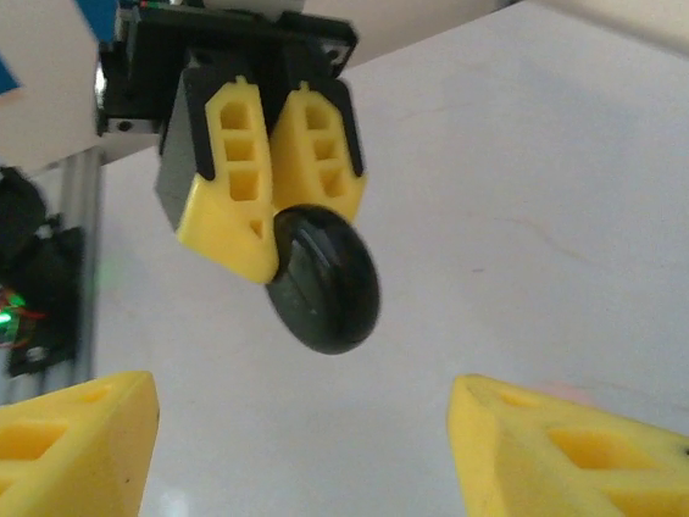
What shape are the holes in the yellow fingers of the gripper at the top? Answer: mostly roughly rectangular
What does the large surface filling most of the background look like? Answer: a plain, whitish flat surface
Judging by the image, how wide do you think the thing at pixel 326,281 is (mm)? Answer: 33mm.
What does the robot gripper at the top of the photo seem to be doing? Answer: holding a black object
